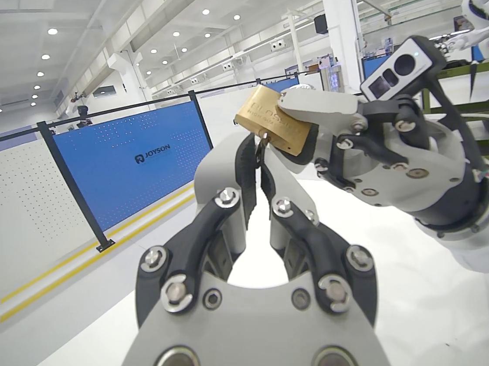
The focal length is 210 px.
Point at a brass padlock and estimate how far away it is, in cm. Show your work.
Position in the image: (260, 114)
Edges: (246, 101), (306, 138)
Apparent size = √((306 - 246)² + (138 - 101)²) = 70 px
True size ≈ 4.3 cm
Distance = focal length × true size / apparent size = 210 × 4.3 / 70 = 12.9 cm
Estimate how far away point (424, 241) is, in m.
0.38
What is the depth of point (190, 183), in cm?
254.9
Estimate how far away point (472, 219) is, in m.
0.14
